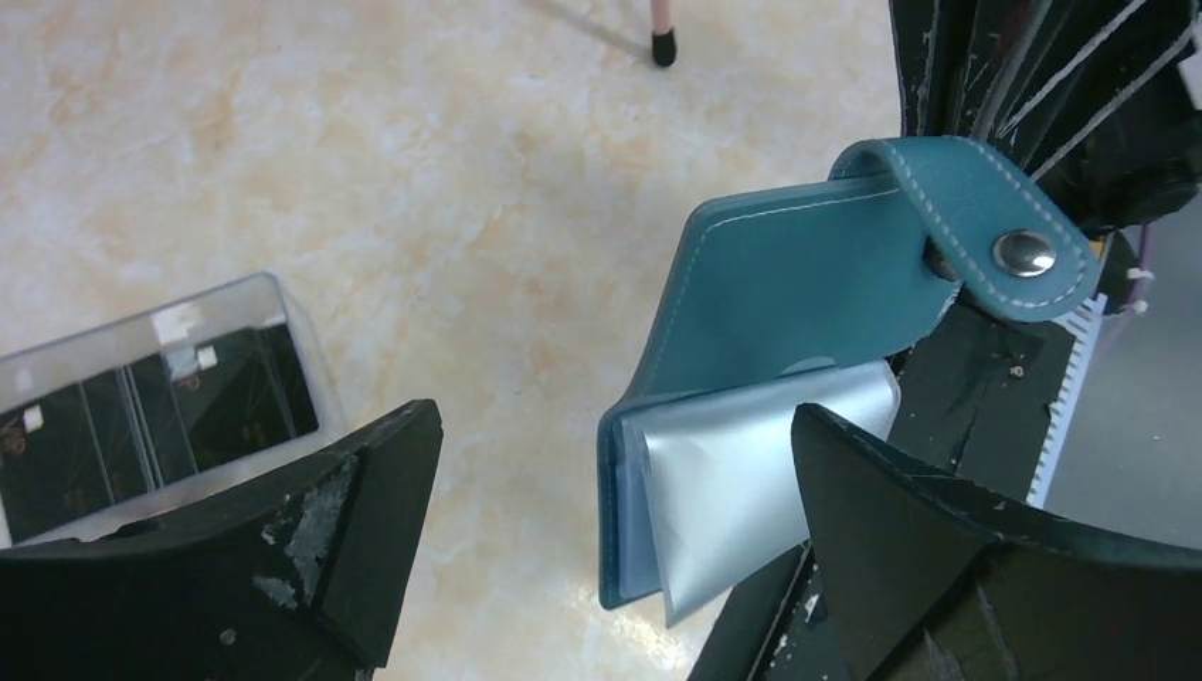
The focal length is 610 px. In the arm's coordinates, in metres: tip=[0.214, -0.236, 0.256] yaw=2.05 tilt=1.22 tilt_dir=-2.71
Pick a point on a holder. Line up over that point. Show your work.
Holder: pixel (793, 298)
Going straight down, the gripper lands at: (602, 433)
Error right in the picture ≈ 0.041 m
Error up in the picture ≈ 0.026 m
Picture right, in the arm's axes = (cos(yaw), sin(yaw)) = (cos(2.05), sin(2.05)) = (-0.461, 0.887)
Picture up, in the arm's axes = (-sin(yaw), cos(yaw)) = (-0.887, -0.461)
Move = error right × picture right + error up × picture up = 0.041 × (-0.461, 0.887) + 0.026 × (-0.887, -0.461) = (-0.042, 0.024) m
Goal = tip + move = (0.214, -0.236) + (-0.042, 0.024) = (0.172, -0.212) m
Distance to move = √((-0.042)² + 0.024²) = 0.048 m
Already lined up (within 0.02 m)? 0.048 ≥ 0.02, so no
